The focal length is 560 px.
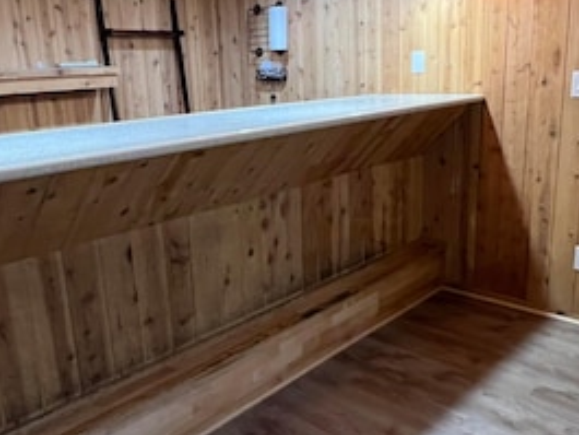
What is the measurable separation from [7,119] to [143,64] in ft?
3.89

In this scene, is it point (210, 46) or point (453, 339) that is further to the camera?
point (210, 46)

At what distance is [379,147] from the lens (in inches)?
110

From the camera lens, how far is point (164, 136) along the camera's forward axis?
1618 mm

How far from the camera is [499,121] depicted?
10.0 ft

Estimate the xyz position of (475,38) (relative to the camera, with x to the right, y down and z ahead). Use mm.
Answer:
(1006, -985, 3045)

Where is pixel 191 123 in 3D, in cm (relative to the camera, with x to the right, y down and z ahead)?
(-35, -33, 193)

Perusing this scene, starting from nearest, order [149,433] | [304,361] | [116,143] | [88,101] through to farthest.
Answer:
[116,143], [149,433], [304,361], [88,101]

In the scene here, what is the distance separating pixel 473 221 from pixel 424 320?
26.0 inches

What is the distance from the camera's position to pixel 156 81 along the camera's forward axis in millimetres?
4535

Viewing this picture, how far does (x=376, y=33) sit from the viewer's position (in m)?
3.44

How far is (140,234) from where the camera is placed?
6.66 feet

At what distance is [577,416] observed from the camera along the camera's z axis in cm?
224

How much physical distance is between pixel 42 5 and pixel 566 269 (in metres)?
3.75

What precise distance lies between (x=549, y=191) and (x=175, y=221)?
1991 mm

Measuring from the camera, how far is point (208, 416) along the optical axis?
7.19 feet

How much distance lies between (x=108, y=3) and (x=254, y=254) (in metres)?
2.74

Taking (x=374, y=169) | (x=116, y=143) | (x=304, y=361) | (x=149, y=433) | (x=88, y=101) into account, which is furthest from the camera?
(x=88, y=101)

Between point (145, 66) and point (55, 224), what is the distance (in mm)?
3129

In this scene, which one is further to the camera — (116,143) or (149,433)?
(149,433)

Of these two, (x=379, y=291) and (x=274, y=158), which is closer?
(x=274, y=158)

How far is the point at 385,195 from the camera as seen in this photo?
323 centimetres

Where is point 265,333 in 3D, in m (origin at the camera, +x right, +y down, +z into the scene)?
(-0.11, 0.50, 2.42)
